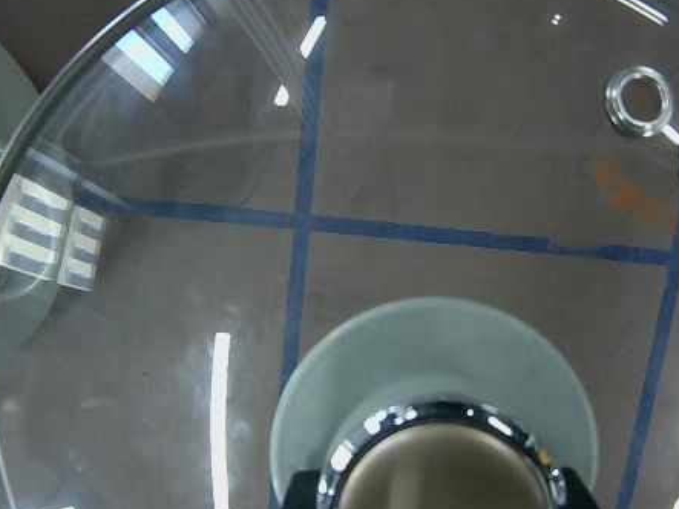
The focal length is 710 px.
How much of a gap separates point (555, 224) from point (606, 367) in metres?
0.099

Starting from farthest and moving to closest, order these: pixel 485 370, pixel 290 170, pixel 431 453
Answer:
1. pixel 290 170
2. pixel 485 370
3. pixel 431 453

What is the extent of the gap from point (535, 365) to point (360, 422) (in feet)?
0.135

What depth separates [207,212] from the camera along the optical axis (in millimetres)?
415

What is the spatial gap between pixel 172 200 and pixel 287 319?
0.333 ft

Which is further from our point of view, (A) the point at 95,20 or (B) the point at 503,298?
(B) the point at 503,298

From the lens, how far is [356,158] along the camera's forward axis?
0.417 meters

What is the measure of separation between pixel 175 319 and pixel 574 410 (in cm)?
30.1

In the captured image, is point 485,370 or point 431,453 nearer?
point 431,453

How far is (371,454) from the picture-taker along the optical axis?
0.128m

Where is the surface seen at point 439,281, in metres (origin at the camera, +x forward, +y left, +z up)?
(0.443, -0.063, -0.017)

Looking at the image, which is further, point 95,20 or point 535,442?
point 95,20

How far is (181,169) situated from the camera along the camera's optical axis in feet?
1.156

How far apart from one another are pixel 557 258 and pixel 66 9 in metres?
0.326

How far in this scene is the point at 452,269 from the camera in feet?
1.452

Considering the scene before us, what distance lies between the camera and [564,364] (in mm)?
148

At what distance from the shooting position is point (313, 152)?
436 millimetres

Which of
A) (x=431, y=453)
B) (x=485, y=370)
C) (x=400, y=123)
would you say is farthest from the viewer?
(x=400, y=123)

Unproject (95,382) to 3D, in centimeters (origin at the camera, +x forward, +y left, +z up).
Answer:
(40.9, 13.7, -7.2)

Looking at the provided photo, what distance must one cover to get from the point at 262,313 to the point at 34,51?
200 mm

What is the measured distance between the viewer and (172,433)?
0.435 metres

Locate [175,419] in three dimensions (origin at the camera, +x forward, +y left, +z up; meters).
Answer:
(0.432, 0.098, -0.098)

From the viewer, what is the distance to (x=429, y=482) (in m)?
0.126
